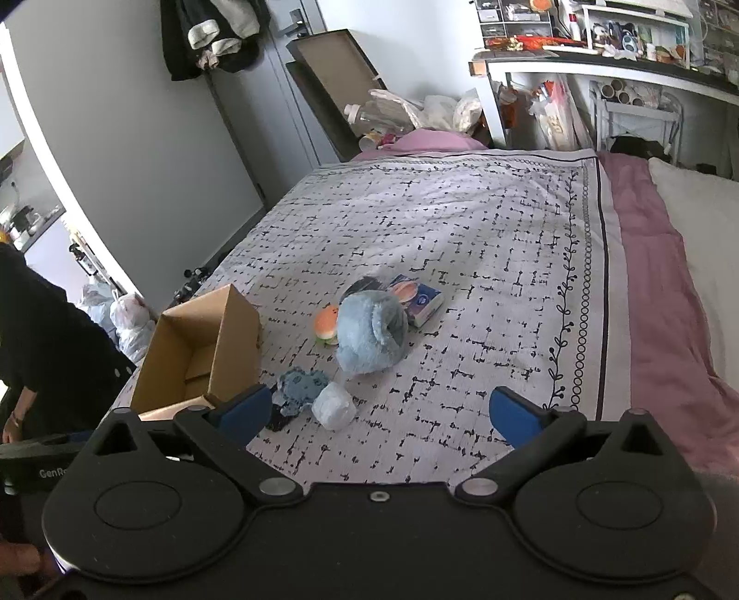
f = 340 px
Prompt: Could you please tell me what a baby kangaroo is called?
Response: A joey

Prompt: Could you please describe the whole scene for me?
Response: A robot with dark gripper parts at the bottom of the view faces a surface covered with a white, black-patterned fabric. A few small items, including some soft, fluffy ones, lie on it near an open container. Around it are a grey wall with clothes hanging up, a cluttered desk at the back and part of a person at the left edge.

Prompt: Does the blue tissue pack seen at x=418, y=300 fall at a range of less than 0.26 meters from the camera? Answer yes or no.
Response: no

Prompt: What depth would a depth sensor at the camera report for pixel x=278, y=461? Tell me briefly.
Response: In camera coordinates, pixel x=278, y=461 has a depth of 0.348 meters.

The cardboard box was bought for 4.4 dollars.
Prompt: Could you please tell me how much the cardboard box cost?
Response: 4.4 dollars

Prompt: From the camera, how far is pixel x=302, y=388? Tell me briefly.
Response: The picture puts pixel x=302, y=388 at a depth of 0.384 meters.

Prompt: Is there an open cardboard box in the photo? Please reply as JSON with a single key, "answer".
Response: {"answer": "yes"}

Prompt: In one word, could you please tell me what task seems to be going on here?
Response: Packing

